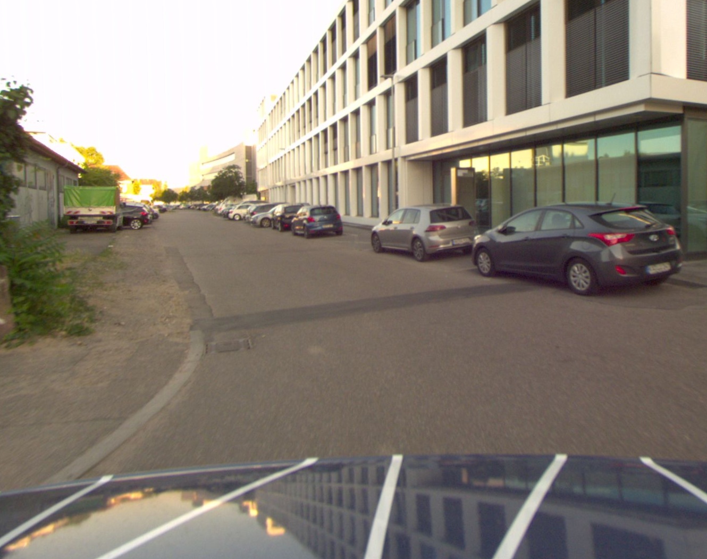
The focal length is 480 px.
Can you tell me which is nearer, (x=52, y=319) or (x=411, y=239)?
(x=52, y=319)

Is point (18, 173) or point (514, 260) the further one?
point (514, 260)

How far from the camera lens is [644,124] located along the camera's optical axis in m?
10.4

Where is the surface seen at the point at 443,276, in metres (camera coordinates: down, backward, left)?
(-0.08, -10.57, -2.02)

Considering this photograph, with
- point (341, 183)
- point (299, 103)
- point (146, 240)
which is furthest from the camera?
point (299, 103)

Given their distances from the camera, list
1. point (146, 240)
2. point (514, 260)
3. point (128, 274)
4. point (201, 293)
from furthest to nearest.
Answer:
point (146, 240) > point (128, 274) > point (201, 293) > point (514, 260)

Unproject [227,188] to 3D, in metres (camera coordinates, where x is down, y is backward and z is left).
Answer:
(-11.34, -59.70, 14.99)

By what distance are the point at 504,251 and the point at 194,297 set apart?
236 inches

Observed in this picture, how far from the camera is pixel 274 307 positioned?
858 cm

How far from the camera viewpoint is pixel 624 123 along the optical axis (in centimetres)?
1071

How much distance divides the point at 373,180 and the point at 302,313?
19.7 metres

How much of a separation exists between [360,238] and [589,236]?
1384 centimetres

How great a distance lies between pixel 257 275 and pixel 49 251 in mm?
6366

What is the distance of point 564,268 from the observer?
7.63 metres

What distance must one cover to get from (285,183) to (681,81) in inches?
1915

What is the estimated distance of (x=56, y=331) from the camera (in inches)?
218

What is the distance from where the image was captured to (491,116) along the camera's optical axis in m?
14.0

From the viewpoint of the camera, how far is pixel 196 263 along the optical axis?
14.6m

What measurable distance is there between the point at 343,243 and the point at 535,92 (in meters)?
9.45

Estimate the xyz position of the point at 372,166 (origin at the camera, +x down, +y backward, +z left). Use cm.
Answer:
(-636, -2659, -117)

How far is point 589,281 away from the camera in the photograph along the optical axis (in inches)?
280

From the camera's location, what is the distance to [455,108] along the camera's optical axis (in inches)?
641

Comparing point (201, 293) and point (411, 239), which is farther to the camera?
point (411, 239)
